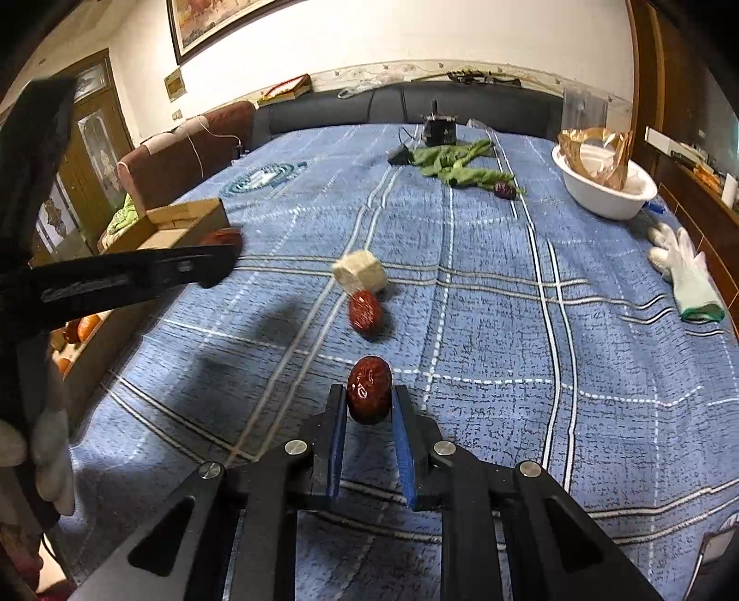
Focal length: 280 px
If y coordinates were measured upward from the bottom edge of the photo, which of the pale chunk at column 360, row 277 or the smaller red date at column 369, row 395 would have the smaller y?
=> the smaller red date
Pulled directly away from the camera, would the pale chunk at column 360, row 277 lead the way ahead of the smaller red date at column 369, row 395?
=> yes
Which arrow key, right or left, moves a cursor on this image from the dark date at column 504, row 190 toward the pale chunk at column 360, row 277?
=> left
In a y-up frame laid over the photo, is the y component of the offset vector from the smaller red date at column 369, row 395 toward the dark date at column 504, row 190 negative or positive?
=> positive
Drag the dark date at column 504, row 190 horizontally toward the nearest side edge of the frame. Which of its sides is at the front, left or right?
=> right
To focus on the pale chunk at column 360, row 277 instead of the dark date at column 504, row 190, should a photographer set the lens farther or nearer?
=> nearer
